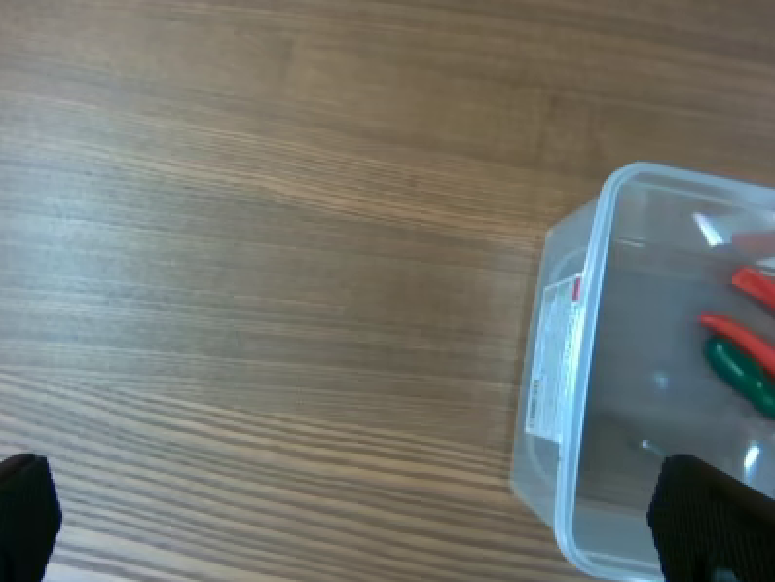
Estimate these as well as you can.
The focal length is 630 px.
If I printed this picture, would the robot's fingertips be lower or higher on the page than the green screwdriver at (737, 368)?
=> lower
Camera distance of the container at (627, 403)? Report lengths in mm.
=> about 373 millimeters
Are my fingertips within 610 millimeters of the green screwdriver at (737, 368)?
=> yes
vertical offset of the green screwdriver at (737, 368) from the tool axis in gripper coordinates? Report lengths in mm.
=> 146 millimeters down
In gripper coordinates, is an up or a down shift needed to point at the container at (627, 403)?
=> down
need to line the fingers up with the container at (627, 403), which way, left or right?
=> right
